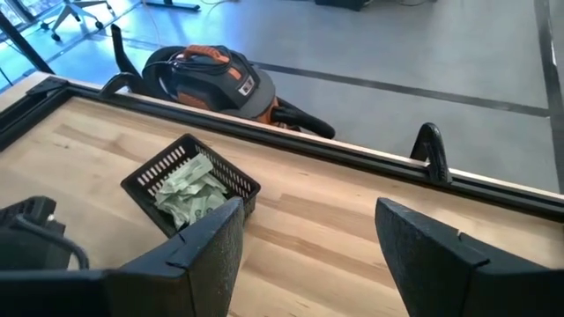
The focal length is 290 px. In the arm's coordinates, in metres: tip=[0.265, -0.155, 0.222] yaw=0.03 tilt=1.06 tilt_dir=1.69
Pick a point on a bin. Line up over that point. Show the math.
Bin: pixel (189, 180)
Where the gripper would land: below the picture
Gap right in the picture ~ -0.175 m
Gap up in the picture ~ 0.170 m
Picture right, in the arm's axes = (cos(yaw), sin(yaw)) = (cos(0.03), sin(0.03)) = (1.000, 0.030)
Picture up, in the arm's axes = (-sin(yaw), cos(yaw)) = (-0.030, 1.000)
Move = gap right * picture right + gap up * picture up = -0.175 * (1.000, 0.030) + 0.170 * (-0.030, 1.000) = (-0.180, 0.165) m
New position = tip + move = (0.265, -0.155) + (-0.180, 0.165) = (0.085, 0.010) m
Distance to move = sqrt((-0.180)**2 + 0.165**2) = 0.244 m
Lined up already (within 0.02 m)? 0.244 >= 0.02, so no
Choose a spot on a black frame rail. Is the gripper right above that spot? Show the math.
Black frame rail: pixel (352, 158)
Where the gripper would land: below the picture
Gap right in the picture ~ 0.046 m
Gap up in the picture ~ 0.201 m
Picture right, in the arm's axes = (cos(yaw), sin(yaw)) = (cos(0.03), sin(0.03)) = (1.000, 0.030)
Picture up, in the arm's axes = (-sin(yaw), cos(yaw)) = (-0.030, 1.000)
Move = gap right * picture right + gap up * picture up = 0.046 * (1.000, 0.030) + 0.201 * (-0.030, 1.000) = (0.040, 0.202) m
New position = tip + move = (0.265, -0.155) + (0.040, 0.202) = (0.305, 0.047) m
Distance to move = sqrt(0.040**2 + 0.202**2) = 0.206 m
Lined up (within 0.02 m)? 0.206 >= 0.02, so no
